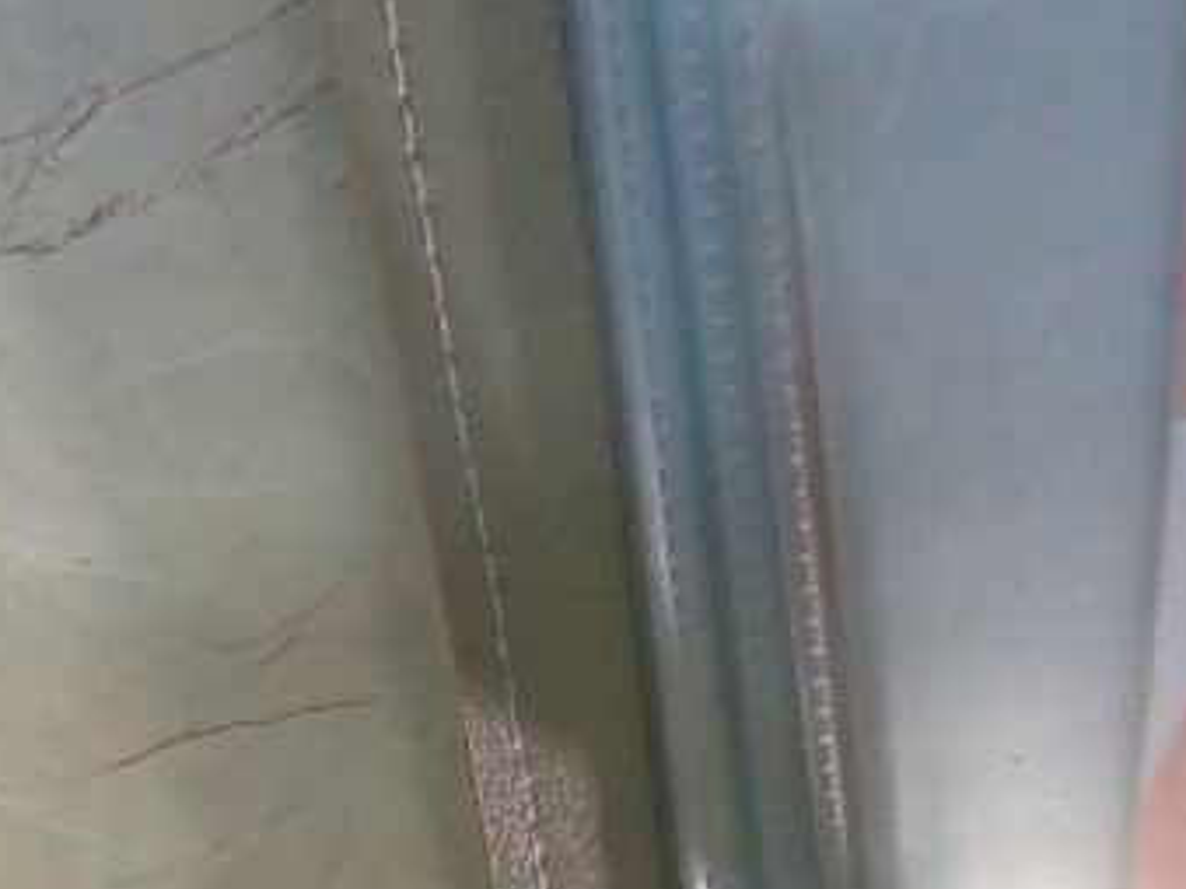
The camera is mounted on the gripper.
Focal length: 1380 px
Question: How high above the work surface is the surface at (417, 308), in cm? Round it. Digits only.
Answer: 0

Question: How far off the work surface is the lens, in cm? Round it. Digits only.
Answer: 8

